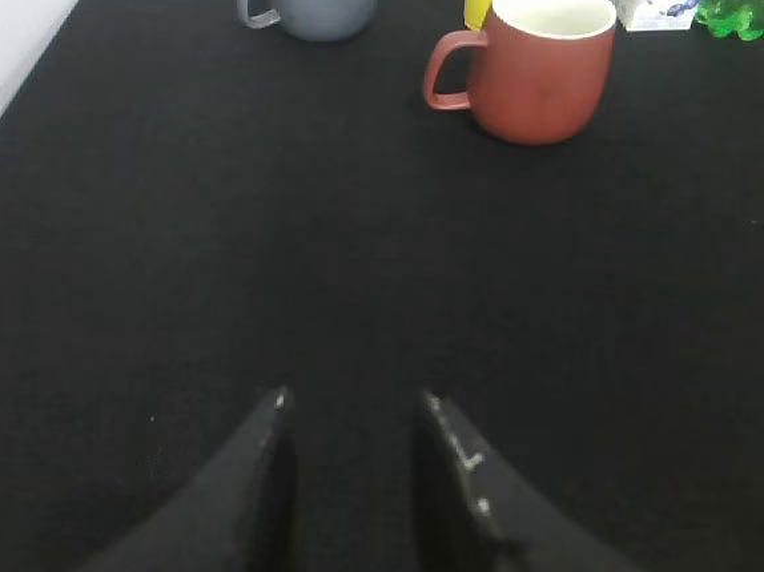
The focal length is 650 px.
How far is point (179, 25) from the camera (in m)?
0.546
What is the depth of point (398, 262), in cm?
36.8
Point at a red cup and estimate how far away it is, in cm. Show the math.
Position in the image: (543, 44)
Opposite edges: (454, 32), (604, 82)
Size in pixels = √((604 - 454)² + (82 - 32)²) = 158 px
Real size ≈ 9.9 cm
Distance from the camera = focal length · real size / size in pixels = 650 · 9.9 / 158 = 40.7 cm
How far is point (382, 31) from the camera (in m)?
0.545
